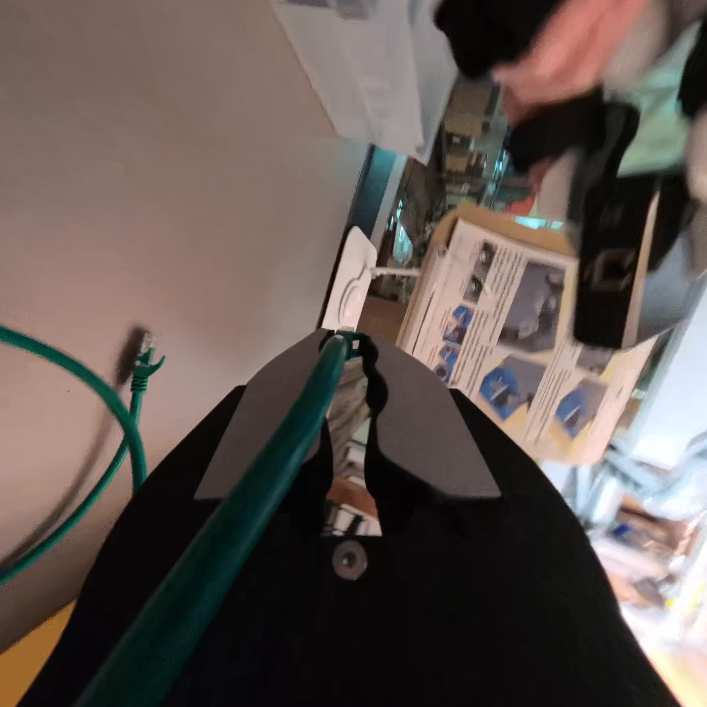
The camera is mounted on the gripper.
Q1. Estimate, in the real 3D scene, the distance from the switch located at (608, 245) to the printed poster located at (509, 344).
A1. 29.3 centimeters

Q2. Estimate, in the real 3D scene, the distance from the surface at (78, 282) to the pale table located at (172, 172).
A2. 8.4 centimeters

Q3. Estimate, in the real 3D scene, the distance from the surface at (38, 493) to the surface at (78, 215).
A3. 15.7 centimeters

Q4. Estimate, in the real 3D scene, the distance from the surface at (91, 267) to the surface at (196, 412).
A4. 14.7 centimeters

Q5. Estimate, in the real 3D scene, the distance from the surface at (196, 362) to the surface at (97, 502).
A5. 11.4 centimeters

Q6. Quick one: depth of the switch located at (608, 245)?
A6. 14.3 centimeters

